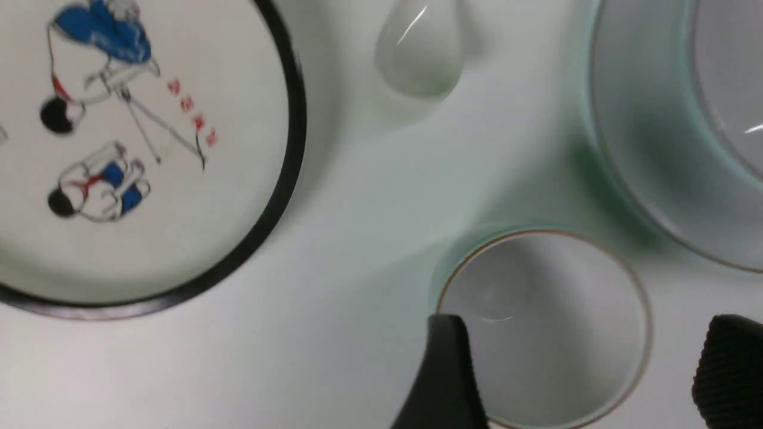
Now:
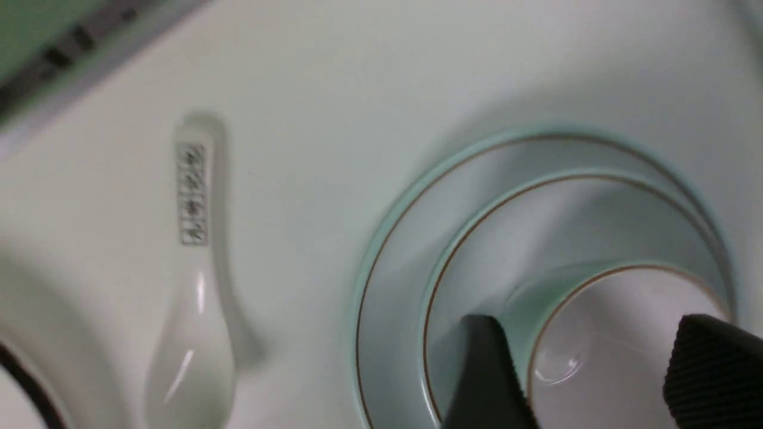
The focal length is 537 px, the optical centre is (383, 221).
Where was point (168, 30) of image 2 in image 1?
out of view
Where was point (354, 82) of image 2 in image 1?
out of view
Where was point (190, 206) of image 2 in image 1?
out of view
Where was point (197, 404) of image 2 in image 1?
[413, 82]
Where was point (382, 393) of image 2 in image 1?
[606, 95]
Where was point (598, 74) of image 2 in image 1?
out of view
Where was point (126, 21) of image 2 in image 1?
out of view
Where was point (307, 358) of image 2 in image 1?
[529, 56]
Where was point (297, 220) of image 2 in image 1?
out of view
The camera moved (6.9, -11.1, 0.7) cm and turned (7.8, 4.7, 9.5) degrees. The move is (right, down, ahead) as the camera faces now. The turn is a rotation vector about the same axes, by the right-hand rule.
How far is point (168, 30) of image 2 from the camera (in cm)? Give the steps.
Same point in image 1: out of view, so can't triangulate
Depth by eye ≈ 22.9 cm
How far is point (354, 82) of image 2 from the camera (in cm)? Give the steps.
Same point in image 1: out of view, so can't triangulate
Depth by eye ≈ 24.0 cm
